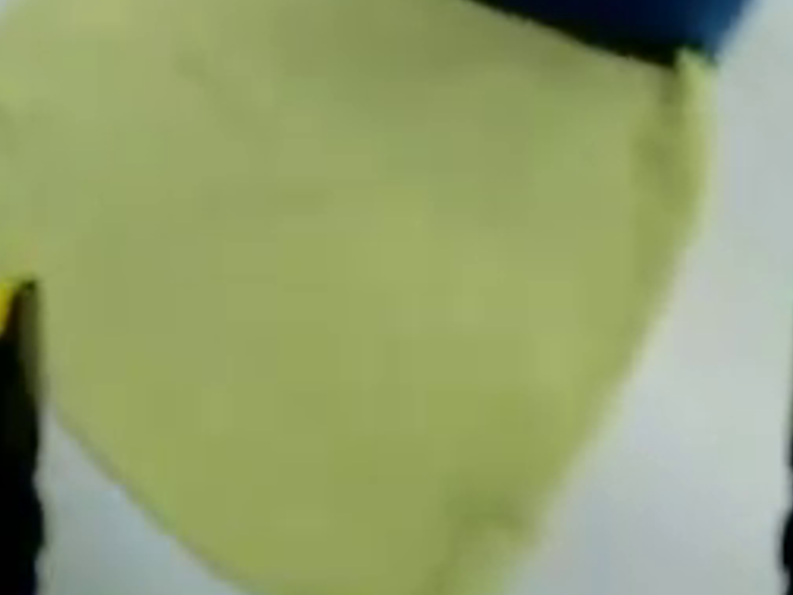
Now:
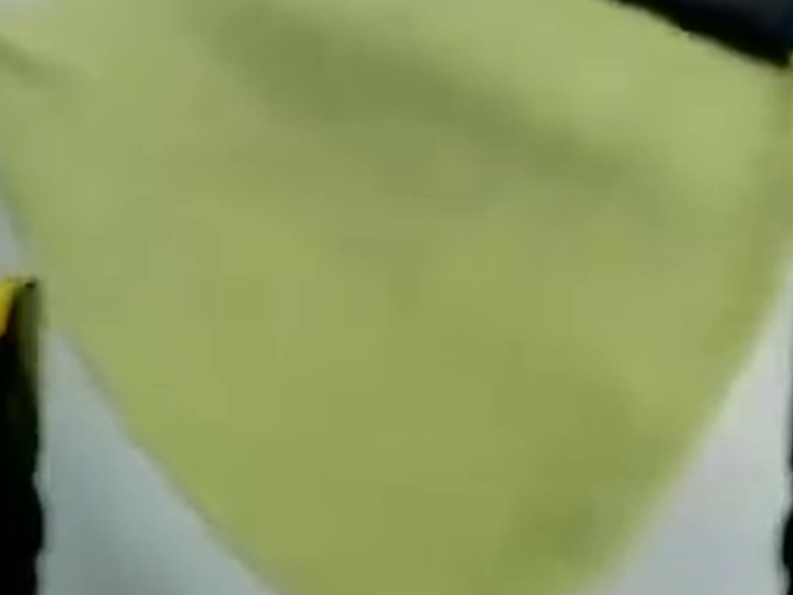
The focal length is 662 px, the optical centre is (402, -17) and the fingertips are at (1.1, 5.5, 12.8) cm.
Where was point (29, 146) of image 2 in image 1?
out of view
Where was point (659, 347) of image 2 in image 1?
[560, 343]
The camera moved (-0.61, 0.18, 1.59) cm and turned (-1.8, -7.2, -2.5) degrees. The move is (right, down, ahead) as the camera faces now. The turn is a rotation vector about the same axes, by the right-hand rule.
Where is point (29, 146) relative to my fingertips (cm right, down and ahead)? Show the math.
Same point in image 1: out of view, so can't triangulate
Estimated depth ≈ 24.7 cm
Right of the camera ≈ -16.1 cm
Down from the camera ≈ 7.0 cm
From the fingertips = (right, down, depth) − fingertips = (-16.1, 7.0, 24.7) − (1.1, 5.5, 12.8) = (-17.2, 1.5, 11.9) cm
Between the fingers? no
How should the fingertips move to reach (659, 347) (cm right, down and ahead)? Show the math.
Same point in image 1: (560, 343)
Lens distortion: too large to triangulate
Estimated depth ≈ 14.9 cm
Right of the camera ≈ 6.9 cm
Down from the camera ≈ 9.8 cm
From the fingertips = (right, down, depth) − fingertips = (6.9, 9.8, 14.9) − (1.1, 5.5, 12.8) = (5.8, 4.3, 2.1) cm
Between the fingers? no
